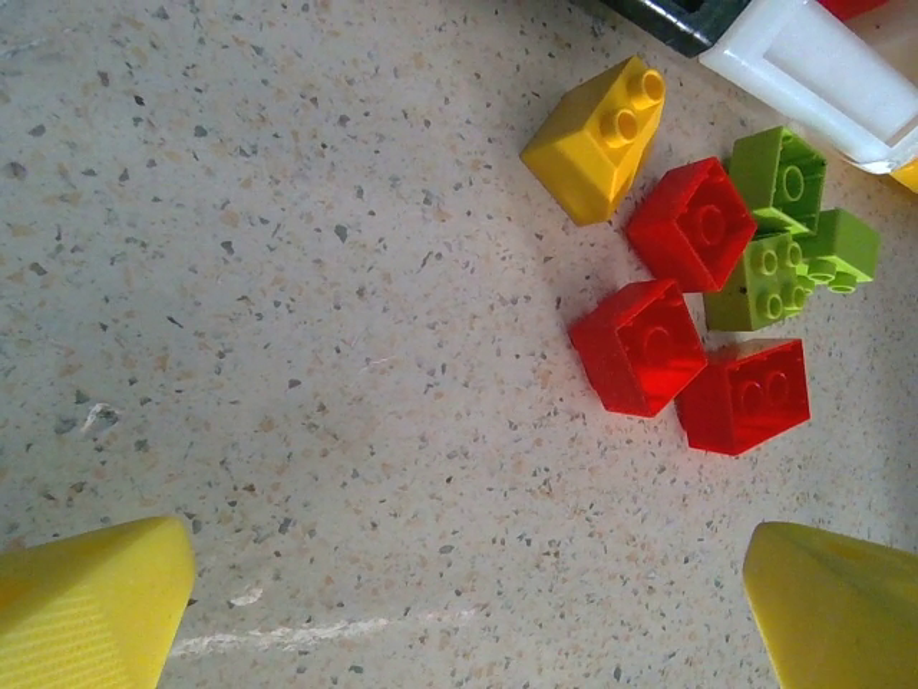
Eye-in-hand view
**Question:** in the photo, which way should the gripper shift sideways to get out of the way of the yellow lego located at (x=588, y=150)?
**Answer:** Left.

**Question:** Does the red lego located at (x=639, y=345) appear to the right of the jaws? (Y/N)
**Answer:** Y.

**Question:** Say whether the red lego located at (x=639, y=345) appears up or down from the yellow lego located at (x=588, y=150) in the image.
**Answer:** Down.

